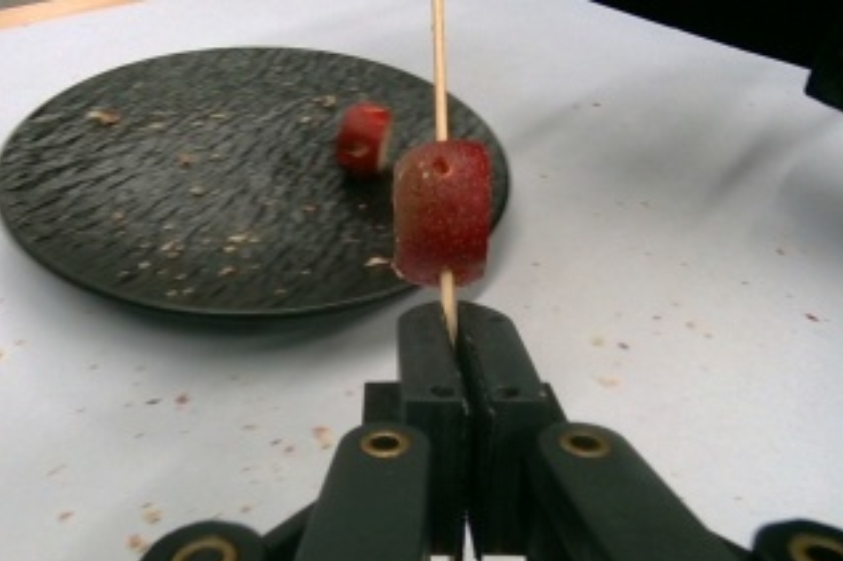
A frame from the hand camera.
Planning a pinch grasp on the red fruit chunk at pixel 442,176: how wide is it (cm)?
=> 1.7 centimeters.
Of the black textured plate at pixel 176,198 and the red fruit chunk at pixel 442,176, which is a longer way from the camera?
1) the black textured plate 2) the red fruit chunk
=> 1) the black textured plate
